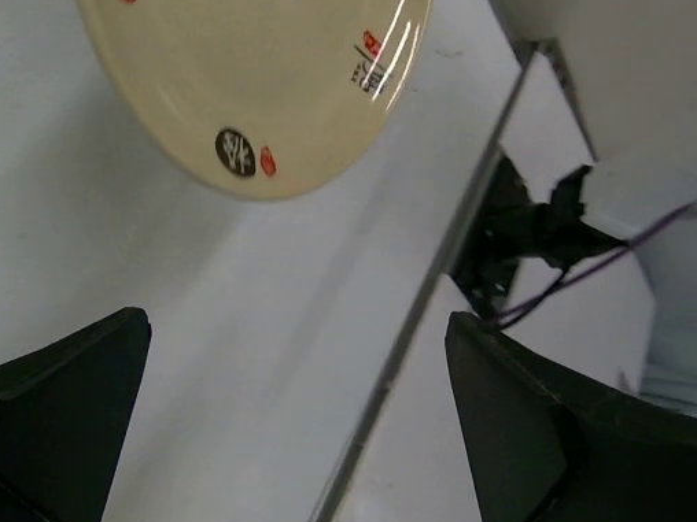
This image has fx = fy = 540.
the metal rail seen at [420, 311] left/right from fingers (m): right 0.11
